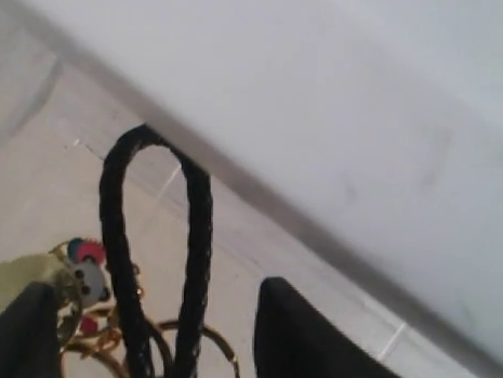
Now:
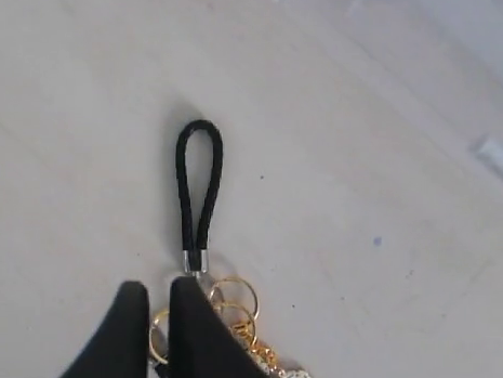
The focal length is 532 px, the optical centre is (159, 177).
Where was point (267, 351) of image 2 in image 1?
out of view
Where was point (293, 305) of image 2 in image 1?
out of view
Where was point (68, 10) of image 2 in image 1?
out of view
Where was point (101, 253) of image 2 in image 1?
out of view
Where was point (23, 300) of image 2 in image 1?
out of view
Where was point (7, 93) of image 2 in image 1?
out of view
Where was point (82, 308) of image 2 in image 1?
out of view
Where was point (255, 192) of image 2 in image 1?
out of view
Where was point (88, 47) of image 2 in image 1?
out of view
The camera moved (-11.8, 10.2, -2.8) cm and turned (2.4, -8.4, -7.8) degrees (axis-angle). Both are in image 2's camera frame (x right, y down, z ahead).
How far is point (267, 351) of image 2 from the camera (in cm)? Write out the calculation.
In image 1: out of view, so can't triangulate
Depth by eye ≈ 31.0 cm
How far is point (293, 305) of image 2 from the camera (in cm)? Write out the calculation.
In image 1: out of view, so can't triangulate
Depth by eye ≈ 31.2 cm
